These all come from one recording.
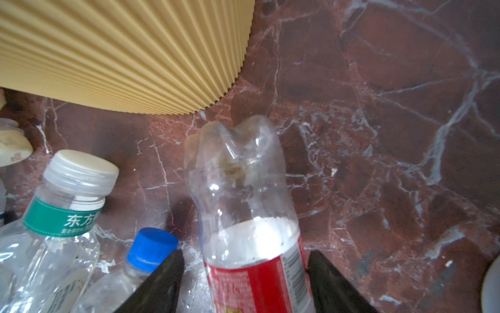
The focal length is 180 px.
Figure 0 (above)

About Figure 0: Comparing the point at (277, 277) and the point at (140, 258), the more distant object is the point at (140, 258).
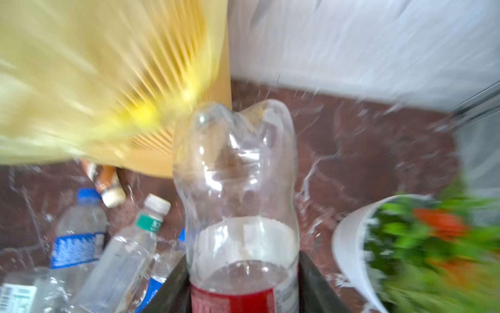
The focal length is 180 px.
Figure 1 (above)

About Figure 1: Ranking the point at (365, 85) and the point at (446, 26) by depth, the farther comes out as the point at (365, 85).
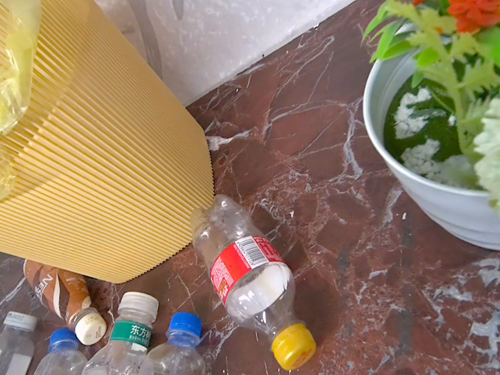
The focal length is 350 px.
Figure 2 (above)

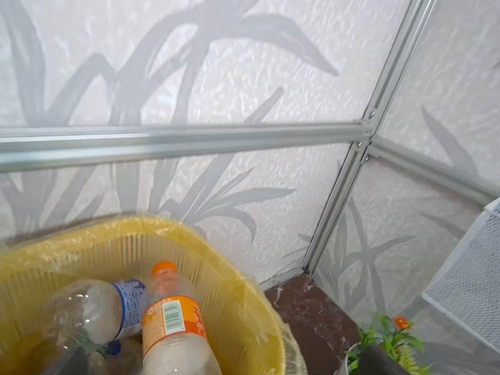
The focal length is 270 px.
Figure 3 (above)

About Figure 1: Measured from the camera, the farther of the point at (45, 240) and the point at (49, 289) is the point at (45, 240).
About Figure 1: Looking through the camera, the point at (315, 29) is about 32.0cm away.
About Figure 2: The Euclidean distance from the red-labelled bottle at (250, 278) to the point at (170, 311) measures 15.2cm.
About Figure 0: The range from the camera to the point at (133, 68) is 7.7cm.
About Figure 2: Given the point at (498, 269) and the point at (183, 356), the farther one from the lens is the point at (183, 356).
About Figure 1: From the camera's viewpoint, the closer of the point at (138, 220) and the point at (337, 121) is the point at (138, 220).
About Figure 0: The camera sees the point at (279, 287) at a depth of 7.8cm.
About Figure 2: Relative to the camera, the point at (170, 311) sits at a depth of 37.2cm.
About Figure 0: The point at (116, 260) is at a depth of 15.7cm.
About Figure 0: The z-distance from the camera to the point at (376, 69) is 13.4cm.
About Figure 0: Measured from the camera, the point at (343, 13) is 13.6cm away.
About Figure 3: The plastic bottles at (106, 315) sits 24.3cm from the camera.
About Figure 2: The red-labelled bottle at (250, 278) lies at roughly 26.5cm from the camera.
